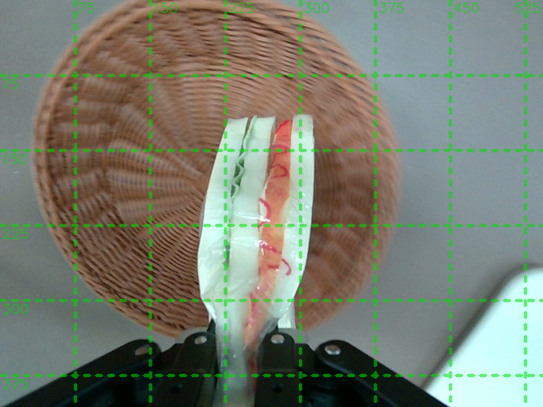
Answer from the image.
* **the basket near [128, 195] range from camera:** 31 centimeters
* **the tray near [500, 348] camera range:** 35 centimeters
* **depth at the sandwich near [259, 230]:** 14 centimeters
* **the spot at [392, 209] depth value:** 25 centimeters
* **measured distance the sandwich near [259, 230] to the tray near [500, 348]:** 35 centimeters
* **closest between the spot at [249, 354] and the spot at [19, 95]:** The spot at [249, 354]
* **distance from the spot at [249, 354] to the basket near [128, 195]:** 24 centimeters
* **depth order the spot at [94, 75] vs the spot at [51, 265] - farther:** The spot at [51, 265]
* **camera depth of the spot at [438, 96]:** 28 centimeters
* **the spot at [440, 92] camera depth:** 28 centimeters
